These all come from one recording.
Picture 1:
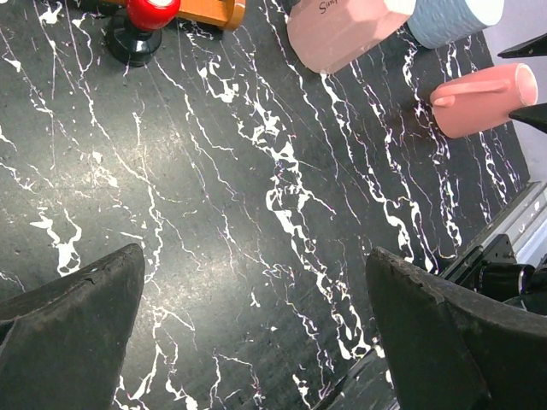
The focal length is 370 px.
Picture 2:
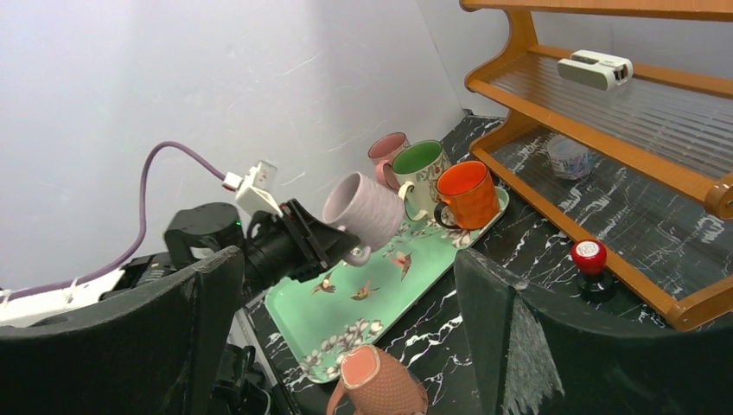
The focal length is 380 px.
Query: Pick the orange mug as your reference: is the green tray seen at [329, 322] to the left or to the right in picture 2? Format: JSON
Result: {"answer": "left"}
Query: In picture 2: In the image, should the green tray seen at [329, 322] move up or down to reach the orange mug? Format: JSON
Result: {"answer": "up"}
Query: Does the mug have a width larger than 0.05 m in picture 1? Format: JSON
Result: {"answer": true}
